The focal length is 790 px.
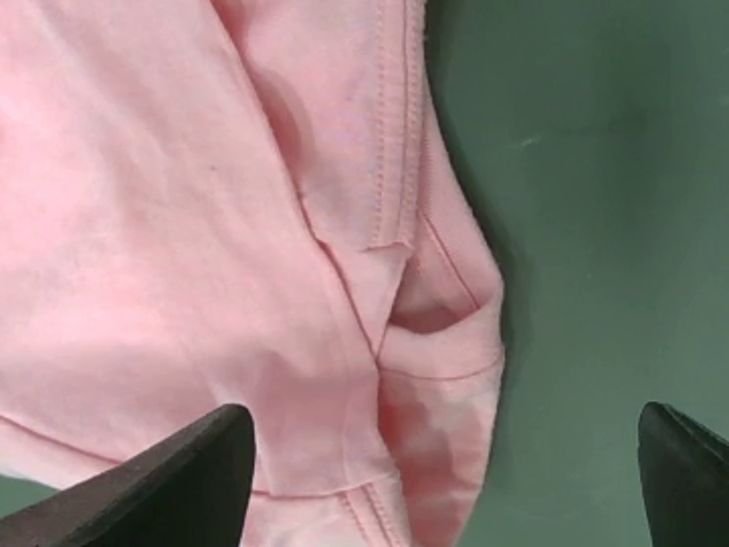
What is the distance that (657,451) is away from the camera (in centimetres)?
13.0

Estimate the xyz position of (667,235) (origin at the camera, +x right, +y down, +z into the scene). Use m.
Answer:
(0.076, -0.010, 0.191)

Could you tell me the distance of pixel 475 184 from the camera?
203 millimetres

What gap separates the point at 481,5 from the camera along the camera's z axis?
0.19 metres

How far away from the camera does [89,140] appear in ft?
0.73

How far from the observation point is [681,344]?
0.654 ft

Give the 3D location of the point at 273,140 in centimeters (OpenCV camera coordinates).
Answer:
(-2.2, -3.3, 20.3)

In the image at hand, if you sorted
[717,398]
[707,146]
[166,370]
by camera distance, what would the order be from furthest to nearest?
[166,370] > [717,398] > [707,146]

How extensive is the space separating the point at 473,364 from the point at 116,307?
0.347 feet

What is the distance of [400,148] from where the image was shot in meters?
0.20

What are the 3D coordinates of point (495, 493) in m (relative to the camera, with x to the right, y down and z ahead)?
(0.040, 0.067, 0.235)

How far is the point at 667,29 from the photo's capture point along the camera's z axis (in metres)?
0.17

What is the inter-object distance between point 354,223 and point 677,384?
9.6 cm

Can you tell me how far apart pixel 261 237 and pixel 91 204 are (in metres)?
0.05

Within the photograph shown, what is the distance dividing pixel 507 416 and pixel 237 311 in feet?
0.27

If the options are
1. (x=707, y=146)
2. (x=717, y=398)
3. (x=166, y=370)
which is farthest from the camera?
(x=166, y=370)

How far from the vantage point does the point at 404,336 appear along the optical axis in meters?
0.21

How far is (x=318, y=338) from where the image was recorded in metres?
0.22

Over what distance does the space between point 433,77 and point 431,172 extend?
2.3cm

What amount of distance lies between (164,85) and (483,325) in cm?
10.0

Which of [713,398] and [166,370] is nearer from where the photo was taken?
[713,398]

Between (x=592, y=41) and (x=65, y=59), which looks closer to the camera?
(x=592, y=41)

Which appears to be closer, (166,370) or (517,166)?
(517,166)
